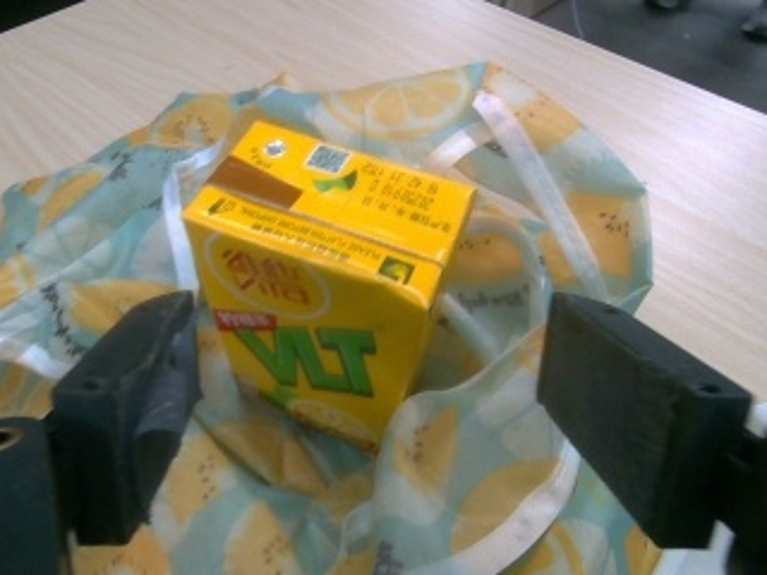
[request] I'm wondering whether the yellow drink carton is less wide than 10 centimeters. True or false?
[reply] true
